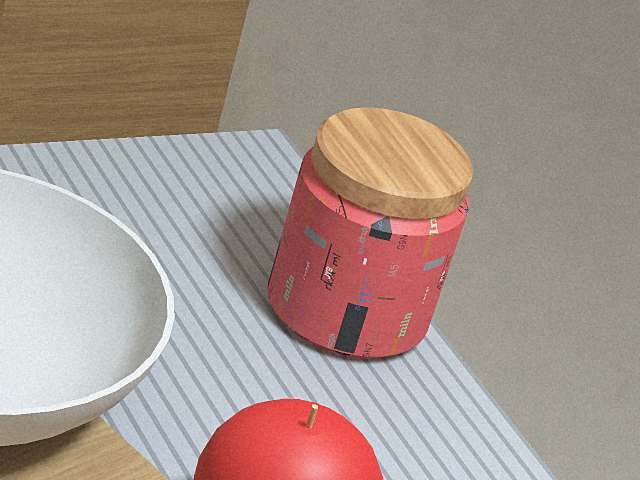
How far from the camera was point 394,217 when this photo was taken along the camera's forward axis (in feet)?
2.92

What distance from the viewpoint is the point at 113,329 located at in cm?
87.4

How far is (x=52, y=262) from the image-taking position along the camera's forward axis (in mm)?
901

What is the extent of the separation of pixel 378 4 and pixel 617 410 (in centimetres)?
91.2

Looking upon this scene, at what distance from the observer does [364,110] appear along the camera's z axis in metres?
0.93

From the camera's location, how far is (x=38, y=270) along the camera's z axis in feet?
2.96

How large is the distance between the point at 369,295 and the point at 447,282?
1446 millimetres

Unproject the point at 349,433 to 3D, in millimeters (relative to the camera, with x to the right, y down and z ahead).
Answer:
(12, 76, 778)

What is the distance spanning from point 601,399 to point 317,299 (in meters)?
1.36

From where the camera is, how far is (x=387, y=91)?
2701 millimetres

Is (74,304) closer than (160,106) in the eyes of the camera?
Yes

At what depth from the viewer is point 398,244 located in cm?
89.3

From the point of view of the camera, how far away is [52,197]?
2.955 ft

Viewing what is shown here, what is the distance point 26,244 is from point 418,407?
19.5 cm

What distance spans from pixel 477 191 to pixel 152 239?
159.0 cm

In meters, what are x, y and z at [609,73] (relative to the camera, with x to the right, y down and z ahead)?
(0.425, -0.244, 2.909)

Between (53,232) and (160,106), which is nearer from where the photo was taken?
(53,232)

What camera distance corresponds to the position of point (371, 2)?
2.91 meters

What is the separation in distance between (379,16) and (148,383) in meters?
2.04

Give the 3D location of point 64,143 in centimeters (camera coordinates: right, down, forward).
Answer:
(-13.3, -5.0, 102.9)

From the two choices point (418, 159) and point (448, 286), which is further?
point (448, 286)
